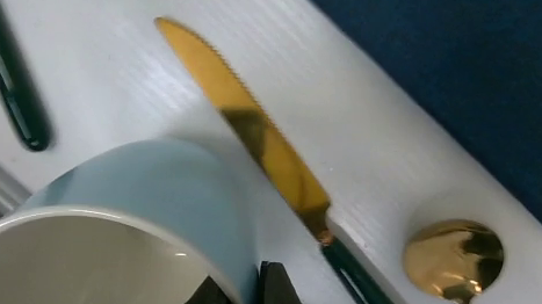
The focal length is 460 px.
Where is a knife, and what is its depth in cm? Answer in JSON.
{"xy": [221, 84], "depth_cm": 18.7}
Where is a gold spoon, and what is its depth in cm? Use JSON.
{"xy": [453, 258], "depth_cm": 19.0}
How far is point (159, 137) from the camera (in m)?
0.206
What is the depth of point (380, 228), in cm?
19.9
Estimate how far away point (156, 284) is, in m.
0.197
